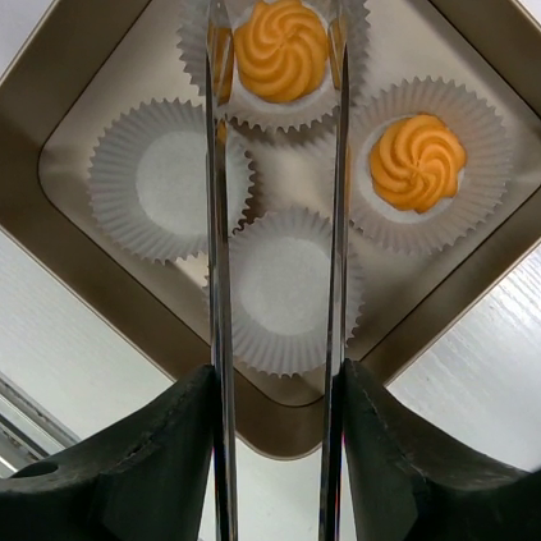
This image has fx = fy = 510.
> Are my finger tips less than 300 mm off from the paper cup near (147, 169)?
yes
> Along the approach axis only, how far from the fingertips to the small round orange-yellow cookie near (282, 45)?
~139 mm
